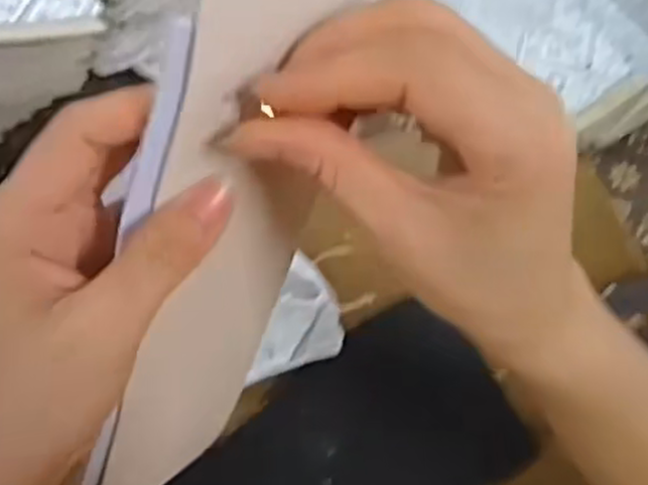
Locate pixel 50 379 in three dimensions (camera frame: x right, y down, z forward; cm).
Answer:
(-7.8, 3.9, 22.3)

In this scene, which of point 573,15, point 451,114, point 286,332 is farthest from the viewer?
point 573,15

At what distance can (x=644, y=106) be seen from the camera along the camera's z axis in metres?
0.54

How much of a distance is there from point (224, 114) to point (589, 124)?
0.40m

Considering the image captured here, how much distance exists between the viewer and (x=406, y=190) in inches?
8.37

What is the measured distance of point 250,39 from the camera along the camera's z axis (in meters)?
0.21

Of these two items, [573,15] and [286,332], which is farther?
[573,15]

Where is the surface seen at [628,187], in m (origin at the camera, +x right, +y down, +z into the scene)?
(0.223, -0.041, 0.535)

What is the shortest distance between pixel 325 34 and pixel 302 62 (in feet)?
0.04

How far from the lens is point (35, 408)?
0.22m

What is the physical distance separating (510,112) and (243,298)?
144mm

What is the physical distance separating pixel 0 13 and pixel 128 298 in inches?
13.54

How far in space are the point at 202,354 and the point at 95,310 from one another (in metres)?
0.09

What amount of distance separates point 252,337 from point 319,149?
0.14m

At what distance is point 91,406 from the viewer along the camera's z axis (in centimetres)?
22.7

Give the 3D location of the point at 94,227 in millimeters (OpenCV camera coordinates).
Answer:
(-77, -6, 255)

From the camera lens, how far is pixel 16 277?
0.22 metres

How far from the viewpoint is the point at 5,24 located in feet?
1.57

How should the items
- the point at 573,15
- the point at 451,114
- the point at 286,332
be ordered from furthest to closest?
1. the point at 573,15
2. the point at 286,332
3. the point at 451,114

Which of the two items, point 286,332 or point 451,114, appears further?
point 286,332

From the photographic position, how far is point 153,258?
226 millimetres

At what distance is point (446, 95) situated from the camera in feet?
0.64
